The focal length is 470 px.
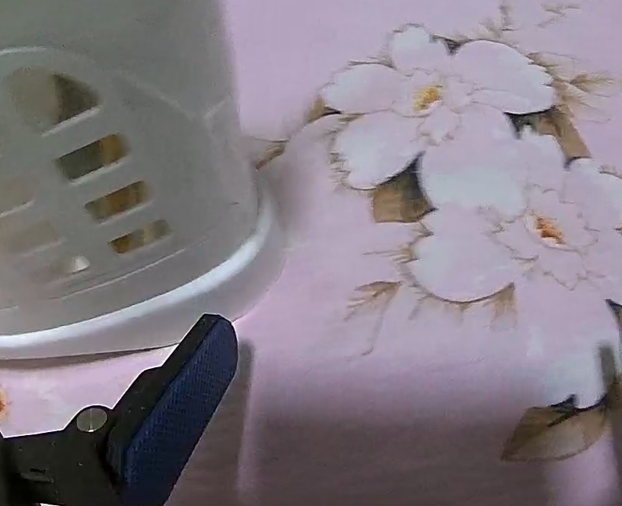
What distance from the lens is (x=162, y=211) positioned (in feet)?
0.344

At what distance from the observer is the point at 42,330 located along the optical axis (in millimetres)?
126

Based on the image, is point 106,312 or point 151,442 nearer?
point 151,442

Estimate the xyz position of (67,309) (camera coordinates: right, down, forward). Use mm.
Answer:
(-70, 18, 120)

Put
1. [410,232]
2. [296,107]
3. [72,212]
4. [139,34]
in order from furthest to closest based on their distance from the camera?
[296,107] → [410,232] → [72,212] → [139,34]

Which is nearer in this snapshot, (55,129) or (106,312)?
(55,129)

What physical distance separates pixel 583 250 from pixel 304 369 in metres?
0.096

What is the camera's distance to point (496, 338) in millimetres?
125

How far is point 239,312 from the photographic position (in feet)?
0.469

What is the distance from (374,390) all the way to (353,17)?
0.177 meters

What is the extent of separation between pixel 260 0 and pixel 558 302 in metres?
0.213

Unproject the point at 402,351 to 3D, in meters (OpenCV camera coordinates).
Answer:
(0.025, 0.028, 0.129)

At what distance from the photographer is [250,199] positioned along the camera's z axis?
12.8cm

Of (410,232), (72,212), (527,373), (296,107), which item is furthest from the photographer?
(296,107)

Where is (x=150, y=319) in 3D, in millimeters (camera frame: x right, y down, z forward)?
(-47, 20, 130)

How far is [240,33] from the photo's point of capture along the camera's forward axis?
216mm

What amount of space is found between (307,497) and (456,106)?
0.150 m

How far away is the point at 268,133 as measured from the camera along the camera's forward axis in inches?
7.08

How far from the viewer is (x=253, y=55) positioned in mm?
206

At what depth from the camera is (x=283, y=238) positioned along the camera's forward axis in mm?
154

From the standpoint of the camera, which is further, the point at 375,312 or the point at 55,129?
the point at 375,312

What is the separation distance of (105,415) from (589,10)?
0.281m
